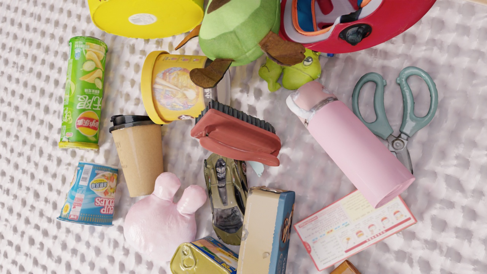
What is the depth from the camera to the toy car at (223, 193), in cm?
57.4
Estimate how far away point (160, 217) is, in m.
0.556
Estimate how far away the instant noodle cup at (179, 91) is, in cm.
56.0
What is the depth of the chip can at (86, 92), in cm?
68.4
